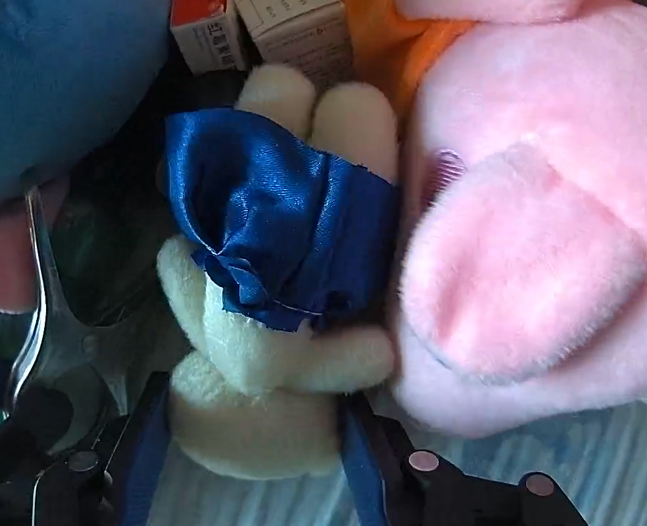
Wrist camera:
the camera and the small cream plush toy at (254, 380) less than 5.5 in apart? yes
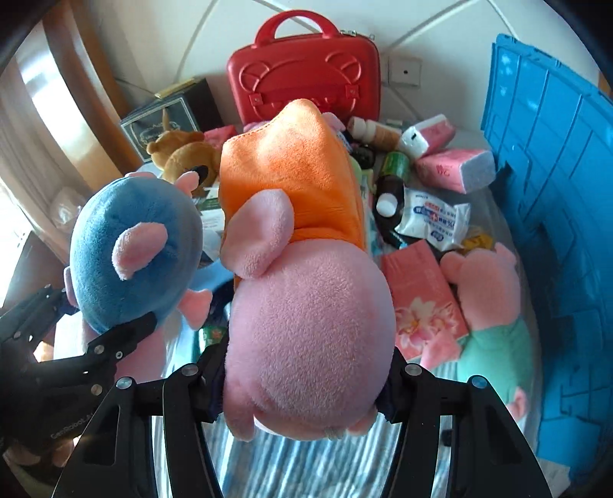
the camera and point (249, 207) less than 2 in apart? no
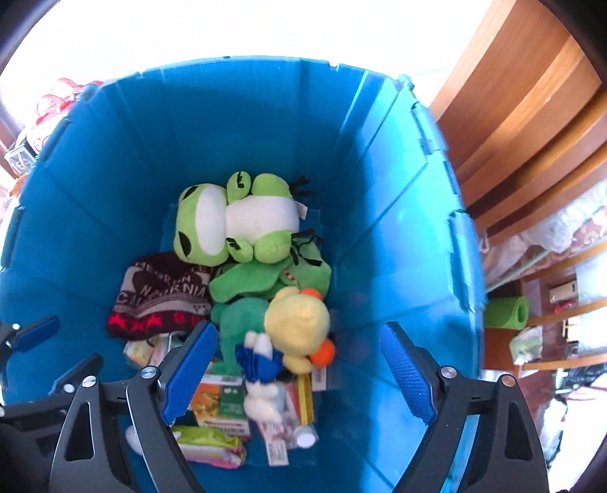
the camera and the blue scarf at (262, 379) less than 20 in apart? yes
